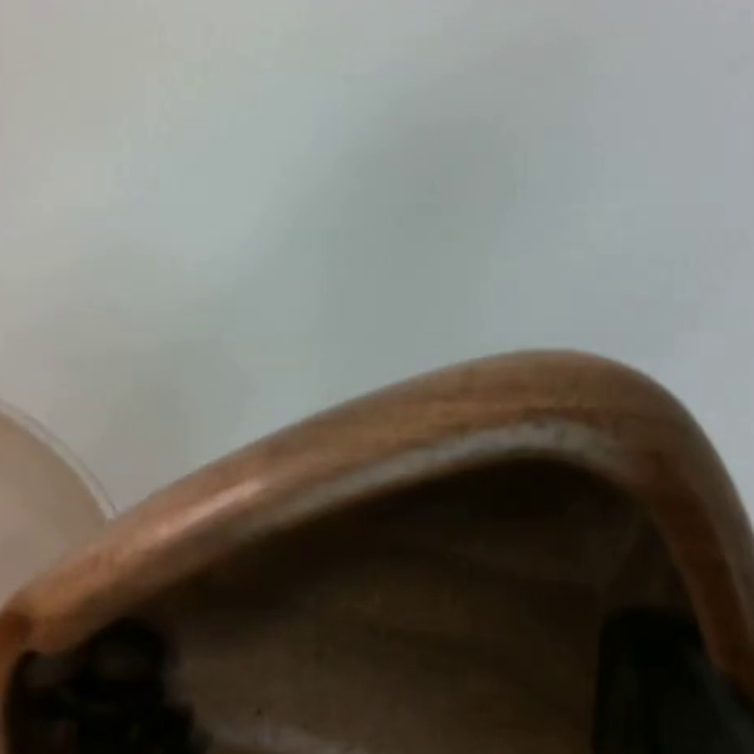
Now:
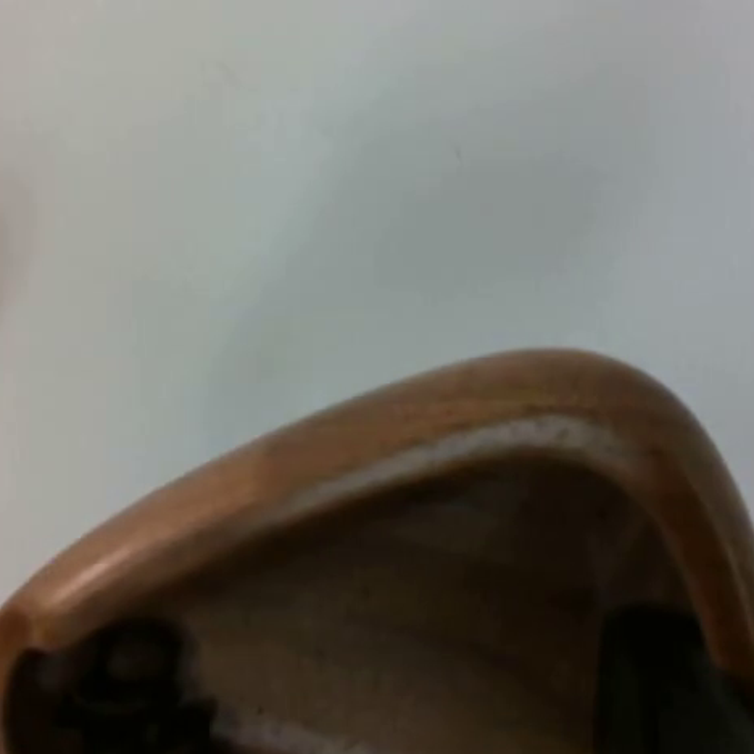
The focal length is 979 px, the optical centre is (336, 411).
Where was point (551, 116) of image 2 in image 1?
[598, 190]
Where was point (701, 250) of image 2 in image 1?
[687, 323]
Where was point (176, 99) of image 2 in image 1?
[306, 95]
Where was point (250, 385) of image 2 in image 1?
[316, 341]
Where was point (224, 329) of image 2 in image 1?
[305, 291]
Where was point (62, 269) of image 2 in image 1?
[182, 209]
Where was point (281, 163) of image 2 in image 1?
[379, 170]
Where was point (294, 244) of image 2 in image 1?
[376, 237]
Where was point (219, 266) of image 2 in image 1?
[312, 240]
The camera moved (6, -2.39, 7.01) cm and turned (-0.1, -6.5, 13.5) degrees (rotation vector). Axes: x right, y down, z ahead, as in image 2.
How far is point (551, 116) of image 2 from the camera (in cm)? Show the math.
Same point in image 1: (598, 190)
Lens distortion: small
Corrected for the turn = (598, 190) rotated by (0.1, 6.5, -13.5) degrees = (658, 110)
Parallax in x = 658 - 551 = 107 px
Pixels from centre = 658 - 336 = 322 px
Depth = (focal length × move right - pixels from centre × move ahead) / parallax = (979 × 6 - 322 × 7.01) / 107 = (5874 - 2257.22) / 107 = 3616.78 / 107 = 33.8 cm
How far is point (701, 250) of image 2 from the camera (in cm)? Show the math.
Same point in image 1: (687, 323)
Lens distortion: small
Corrected for the turn = (687, 323) rotated by (0.1, 6.5, -13.5) degrees = (785, 220)
Parallax in x = 785 - 701 = 84 px
Pixels from centre = 785 - 336 = 449 px
Depth = (focal length × move right - pixels from centre × move ahead) / parallax = (979 × 6 - 449 × 7.01) / 84 = (5874 - 3147.49) / 84 = 2726.51 / 84 = 32.5 cm
